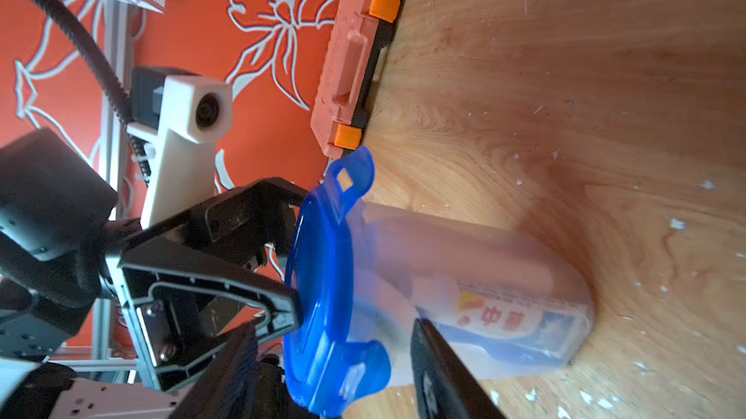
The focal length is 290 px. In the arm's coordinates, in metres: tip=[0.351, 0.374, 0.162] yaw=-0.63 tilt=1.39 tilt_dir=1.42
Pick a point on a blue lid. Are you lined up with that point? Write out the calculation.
Blue lid: at (335, 369)
Spot straight below the gripper: (623, 355)
Offset right in the picture ~ -0.018 m
Offset up in the picture ~ -0.007 m
Picture right, in the arm's axes = (cos(yaw), sin(yaw)) = (cos(-0.63), sin(-0.63)) = (0.808, -0.589)
Picture up, in the arm's axes = (-sin(yaw), cos(yaw)) = (0.589, 0.808)
Move = offset right * picture right + offset up * picture up = -0.018 * (0.808, -0.589) + (-0.007) * (0.589, 0.808) = (-0.019, 0.005) m
New position = tip + move = (0.351, 0.374) + (-0.019, 0.005) = (0.332, 0.379) m
Distance to move = sqrt((-0.019)**2 + 0.005**2) = 0.01965 m
Lined up (within 0.02 m)? 0.01965 < 0.02, so yes
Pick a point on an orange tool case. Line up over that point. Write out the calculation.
Orange tool case: at (369, 0)
Spot straight below the gripper: (623, 355)
Offset right in the picture ~ -0.091 m
Offset up in the picture ~ 0.414 m
Picture right, in the arm's axes = (cos(yaw), sin(yaw)) = (cos(-0.63), sin(-0.63)) = (0.808, -0.589)
Picture up, in the arm's axes = (-sin(yaw), cos(yaw)) = (0.589, 0.808)
Move = offset right * picture right + offset up * picture up = -0.091 * (0.808, -0.589) + 0.414 * (0.589, 0.808) = (0.170, 0.388) m
New position = tip + move = (0.351, 0.374) + (0.170, 0.388) = (0.521, 0.762) m
Distance to move = sqrt(0.170**2 + 0.388**2) = 0.424 m
Already lined up (within 0.02 m)? 0.424 >= 0.02, so no
